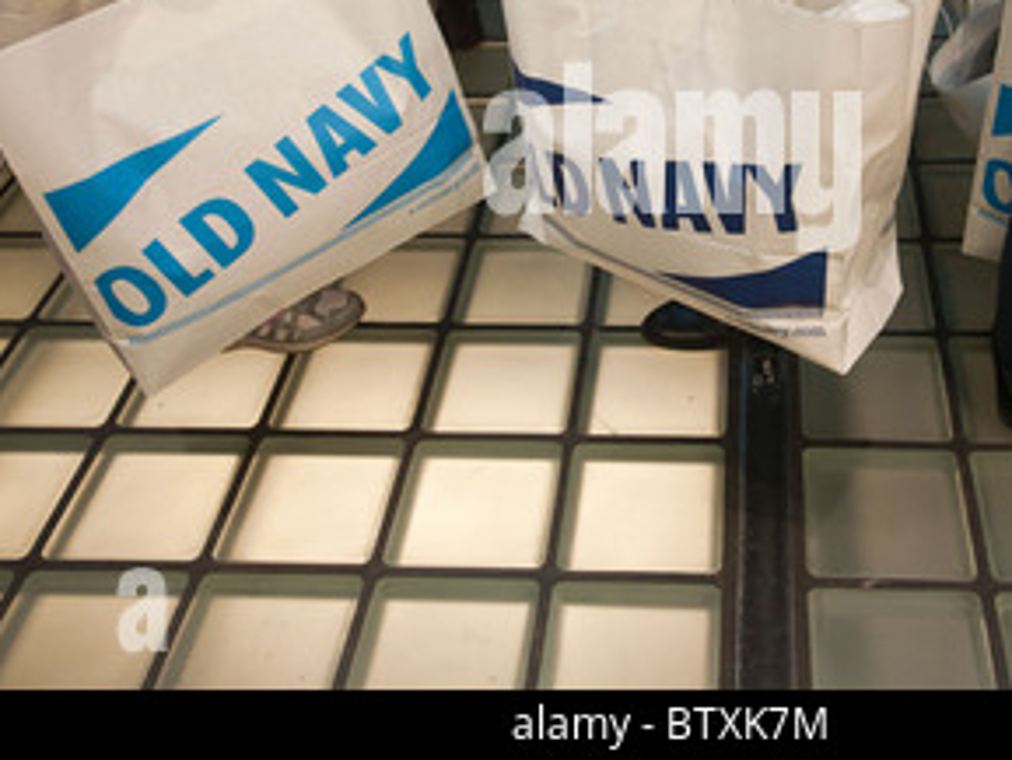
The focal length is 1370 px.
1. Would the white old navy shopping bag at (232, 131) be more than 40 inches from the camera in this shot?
yes
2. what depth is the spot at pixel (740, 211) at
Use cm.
Looks like 121.9 centimetres.
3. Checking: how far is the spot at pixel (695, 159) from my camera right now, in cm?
Close to 120.6 centimetres.
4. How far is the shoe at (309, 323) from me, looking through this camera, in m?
Its depth is about 1.590 metres.
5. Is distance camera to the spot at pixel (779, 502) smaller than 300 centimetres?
yes
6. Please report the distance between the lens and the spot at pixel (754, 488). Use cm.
It's 139.5 centimetres away.
